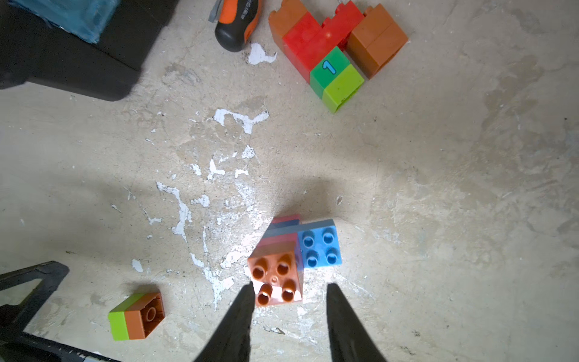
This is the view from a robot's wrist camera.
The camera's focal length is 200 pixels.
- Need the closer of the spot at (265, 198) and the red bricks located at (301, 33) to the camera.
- The red bricks located at (301, 33)
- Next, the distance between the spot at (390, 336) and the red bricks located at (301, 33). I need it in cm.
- 30.6 centimeters
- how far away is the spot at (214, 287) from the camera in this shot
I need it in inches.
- 9.6 inches
